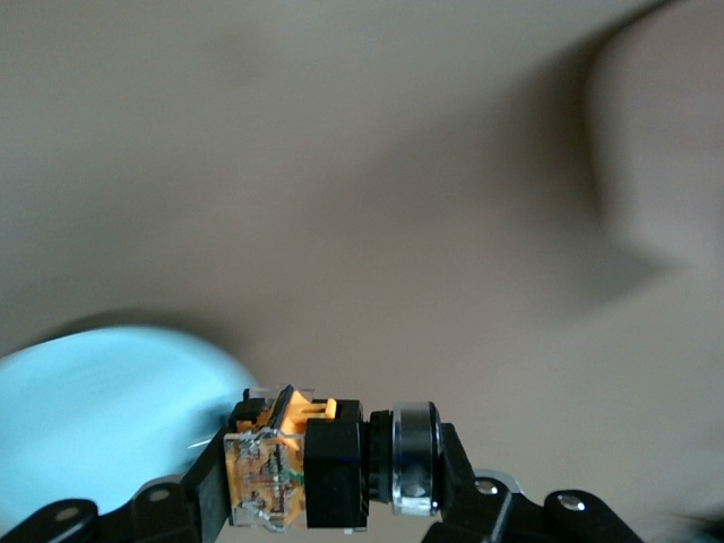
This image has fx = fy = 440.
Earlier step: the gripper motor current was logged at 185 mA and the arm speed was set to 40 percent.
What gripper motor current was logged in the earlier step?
185 mA
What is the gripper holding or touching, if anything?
A small switch-like electrical part
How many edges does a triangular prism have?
A triangular prism has nine edges.
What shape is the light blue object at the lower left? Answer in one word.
Round
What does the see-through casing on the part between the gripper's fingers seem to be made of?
Clear plastic
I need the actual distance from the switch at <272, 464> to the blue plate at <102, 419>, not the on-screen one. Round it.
10 inches.
